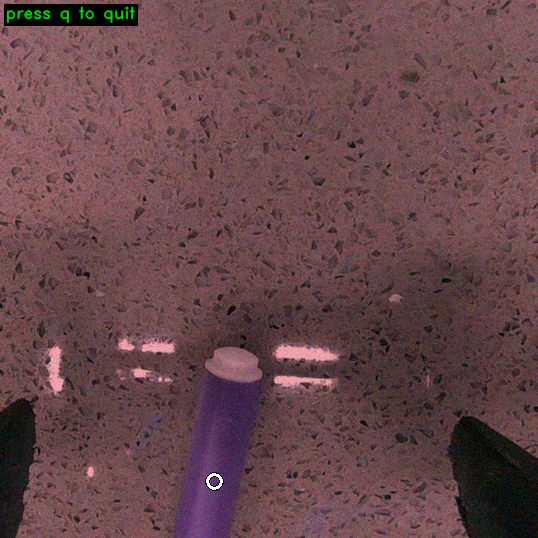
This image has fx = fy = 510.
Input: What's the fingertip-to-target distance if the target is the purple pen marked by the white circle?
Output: It measures 33 mm.
